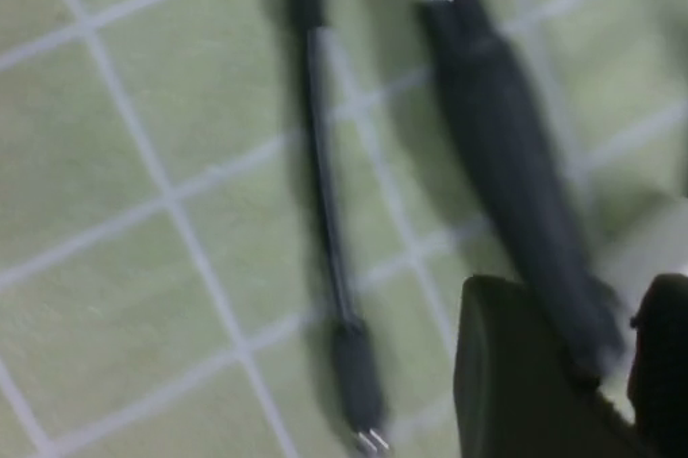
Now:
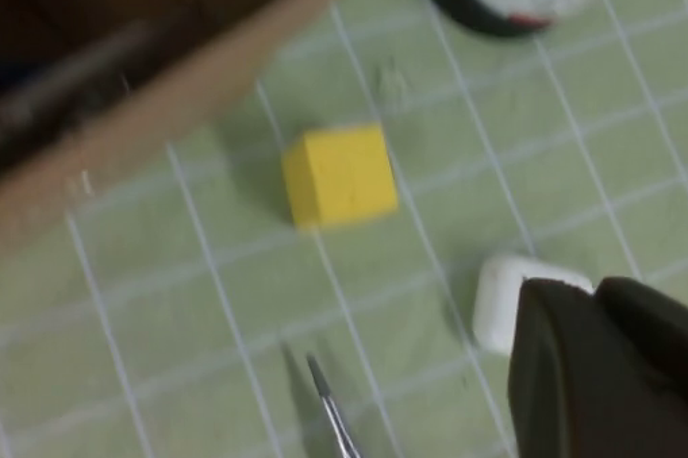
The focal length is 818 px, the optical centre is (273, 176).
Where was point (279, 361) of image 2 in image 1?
out of view
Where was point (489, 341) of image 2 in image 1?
out of view
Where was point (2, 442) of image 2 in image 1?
out of view
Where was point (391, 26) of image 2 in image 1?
out of view
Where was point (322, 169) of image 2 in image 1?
out of view
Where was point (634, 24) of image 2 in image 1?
out of view
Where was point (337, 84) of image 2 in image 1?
out of view
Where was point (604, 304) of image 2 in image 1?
on the gripper
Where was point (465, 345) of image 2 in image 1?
out of view
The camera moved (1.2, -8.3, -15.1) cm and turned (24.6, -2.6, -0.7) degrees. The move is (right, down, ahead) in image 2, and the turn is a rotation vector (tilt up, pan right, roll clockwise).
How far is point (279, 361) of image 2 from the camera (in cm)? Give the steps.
Match in image 1: out of view, so can't triangulate
Depth by eye ≈ 33.8 cm
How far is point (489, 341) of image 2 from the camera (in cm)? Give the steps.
Match in image 1: out of view, so can't triangulate
Depth by eye ≈ 35.4 cm
